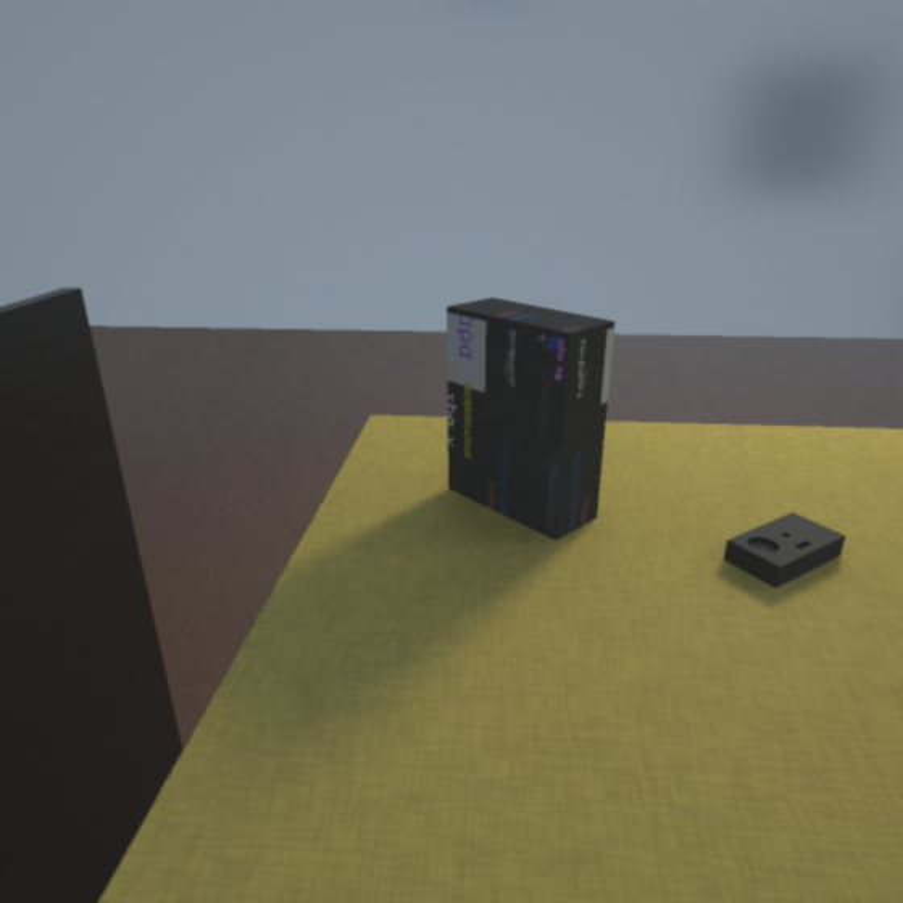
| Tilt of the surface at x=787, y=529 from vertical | 90 degrees |
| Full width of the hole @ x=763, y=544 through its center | 0.022 m |
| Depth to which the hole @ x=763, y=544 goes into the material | 0.004 m |
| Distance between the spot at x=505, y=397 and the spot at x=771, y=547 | 0.229 m |
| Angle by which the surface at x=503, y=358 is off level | 90 degrees |
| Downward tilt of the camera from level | 24 degrees |
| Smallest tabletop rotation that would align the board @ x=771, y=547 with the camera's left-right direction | 32 degrees |
